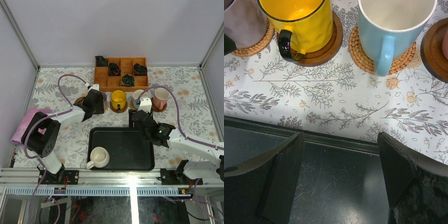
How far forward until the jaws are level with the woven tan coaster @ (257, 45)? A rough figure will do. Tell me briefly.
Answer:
Roughly 8 in ahead of the tips.
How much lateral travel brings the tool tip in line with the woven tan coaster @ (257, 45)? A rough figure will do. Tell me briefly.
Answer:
Just about 6 in to the left.
